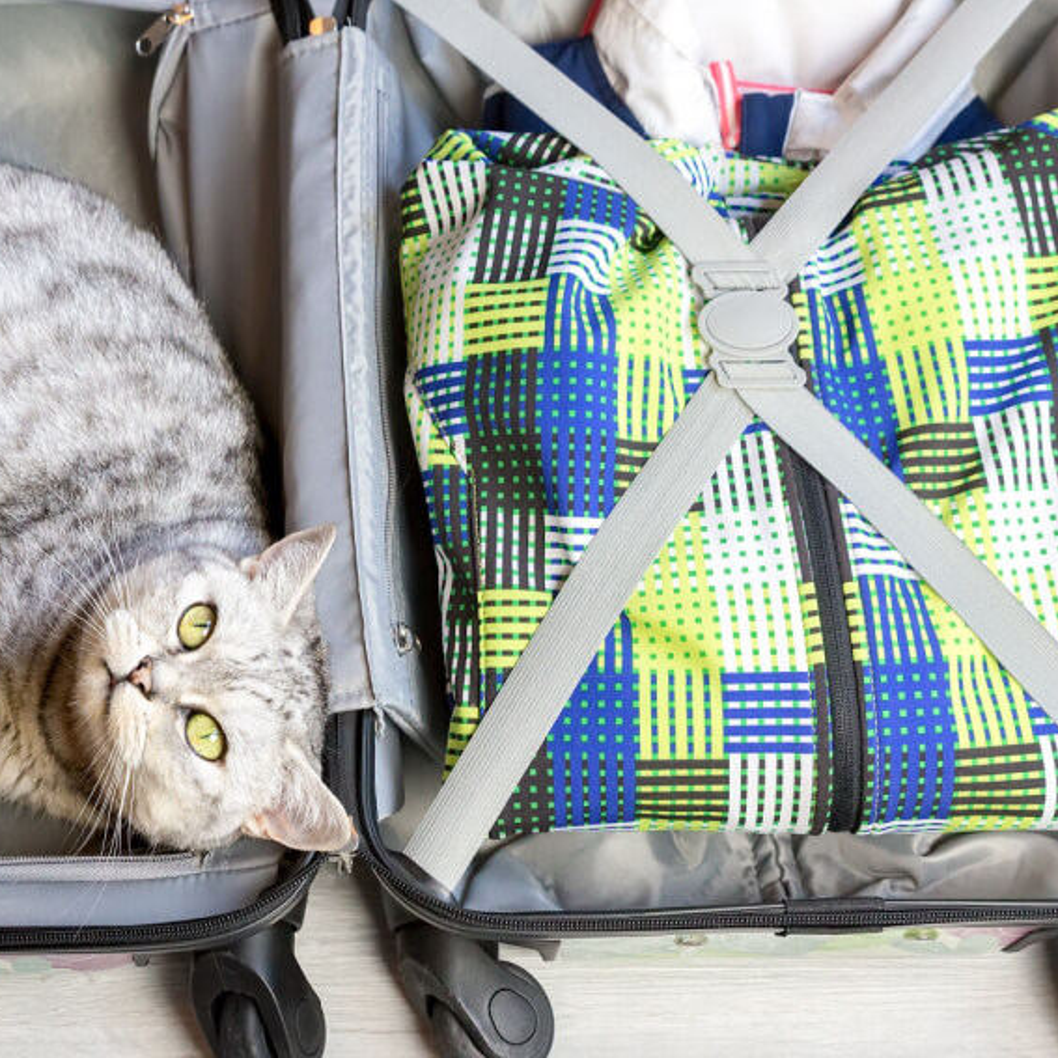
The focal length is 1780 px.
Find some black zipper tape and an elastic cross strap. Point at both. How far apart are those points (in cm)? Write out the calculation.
Black zipper tape: at (831, 635), depth ≈ 74.5 cm
Elastic cross strap: at (764, 396), depth ≈ 77.2 cm
Difference across the image ≈ 10.4 cm
Depth difference = 77.2 − 74.5 = 2.7 cm
Distance = √(difference across the image² + depth difference²) = √(10.4² + 2.7²) = 10.7 cm
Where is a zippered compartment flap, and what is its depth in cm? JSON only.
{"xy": [349, 377], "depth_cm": 78.8}
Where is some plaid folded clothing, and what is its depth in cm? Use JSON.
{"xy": [771, 545], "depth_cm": 75.5}
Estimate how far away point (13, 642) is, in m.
0.745
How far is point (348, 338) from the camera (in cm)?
79.4
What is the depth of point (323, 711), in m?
0.742
